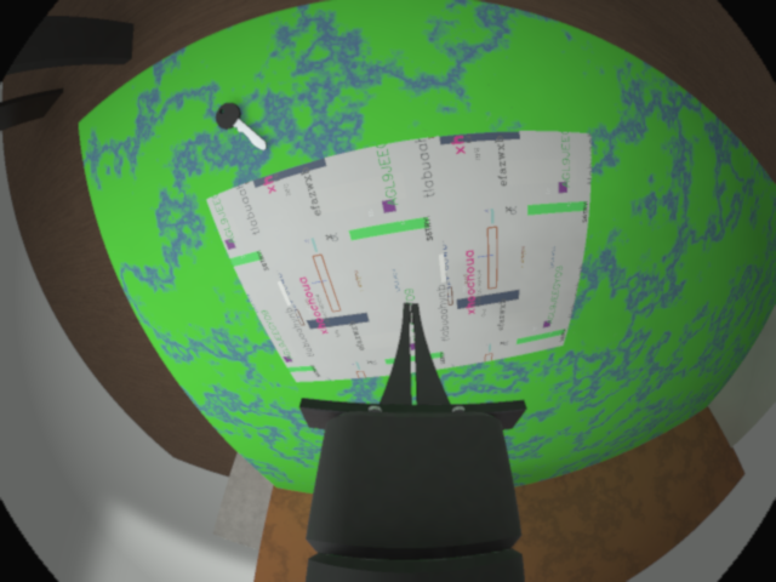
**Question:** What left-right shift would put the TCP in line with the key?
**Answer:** Left: 12.0 cm

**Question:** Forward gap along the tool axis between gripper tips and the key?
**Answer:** Approximately 3.4 cm

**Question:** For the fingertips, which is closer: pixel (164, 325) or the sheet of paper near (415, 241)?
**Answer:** The sheet of paper

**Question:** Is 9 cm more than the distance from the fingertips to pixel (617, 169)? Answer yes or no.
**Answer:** No

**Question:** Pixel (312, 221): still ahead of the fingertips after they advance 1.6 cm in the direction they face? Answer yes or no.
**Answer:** Yes

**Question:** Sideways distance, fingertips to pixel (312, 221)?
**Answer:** Left: 7.0 cm

